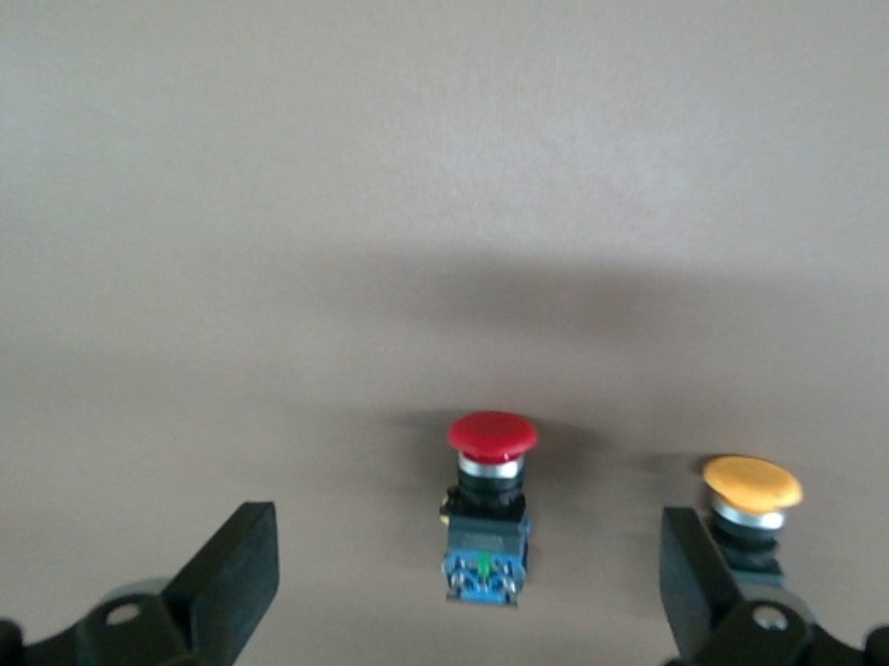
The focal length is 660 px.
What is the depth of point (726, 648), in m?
0.098
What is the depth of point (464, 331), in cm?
30.1
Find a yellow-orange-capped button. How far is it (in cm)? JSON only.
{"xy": [750, 484], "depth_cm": 27.5}
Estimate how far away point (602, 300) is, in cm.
29.5
